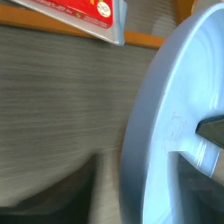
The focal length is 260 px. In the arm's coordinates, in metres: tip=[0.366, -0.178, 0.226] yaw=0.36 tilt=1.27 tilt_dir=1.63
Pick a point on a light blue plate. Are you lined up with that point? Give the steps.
Light blue plate: at (186, 128)
Where the gripper would land if lowered vertically: (15, 172)
Gap right in the picture ≈ 0.094 m
Gap up in the picture ≈ 0.038 m
Picture right, in the arm's axes = (cos(yaw), sin(yaw)) = (cos(0.36), sin(0.36)) = (0.936, 0.352)
Picture up, in the arm's axes = (-sin(yaw), cos(yaw)) = (-0.352, 0.936)
Move = gap right × picture right + gap up × picture up = 0.094 × (0.936, 0.352) + 0.038 × (-0.352, 0.936) = (0.075, 0.069) m
Goal = tip + move = (0.366, -0.178) + (0.075, 0.069) = (0.441, -0.109) m
Length of the move = √(0.075² + 0.069²) = 0.102 m
Lined up (within 0.02 m)? 0.102 ≥ 0.02, so no
